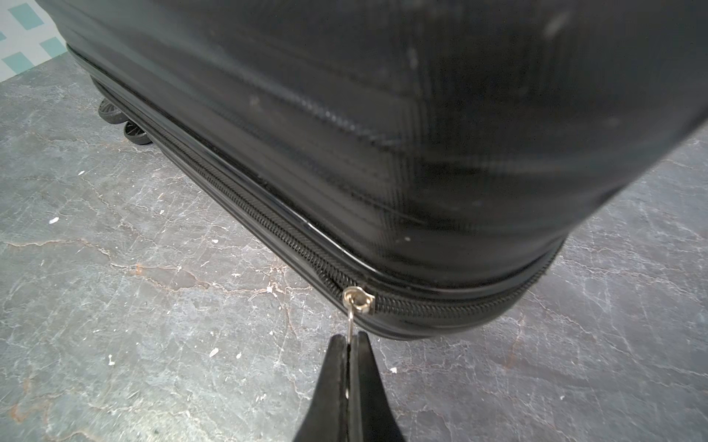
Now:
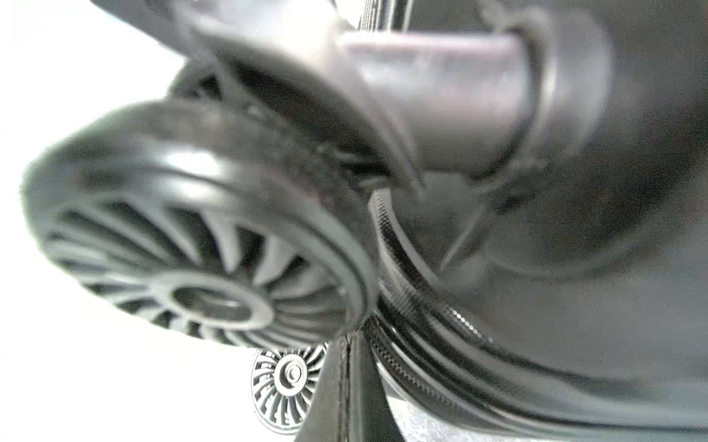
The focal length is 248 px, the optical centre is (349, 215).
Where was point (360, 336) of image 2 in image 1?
moved
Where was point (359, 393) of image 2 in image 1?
moved
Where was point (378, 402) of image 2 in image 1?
on the gripper
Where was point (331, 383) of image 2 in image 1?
moved
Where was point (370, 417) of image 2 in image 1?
on the gripper
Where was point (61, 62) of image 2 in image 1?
out of view
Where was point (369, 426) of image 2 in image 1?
on the gripper
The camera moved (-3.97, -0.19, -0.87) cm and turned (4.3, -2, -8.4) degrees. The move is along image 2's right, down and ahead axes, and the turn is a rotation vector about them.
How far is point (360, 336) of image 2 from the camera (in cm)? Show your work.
Match in image 1: it moved, so can't triangulate
Depth ≈ 9.1 cm
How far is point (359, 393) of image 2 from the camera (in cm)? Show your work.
Match in image 1: it moved, so can't triangulate
Depth ≈ 6.9 cm
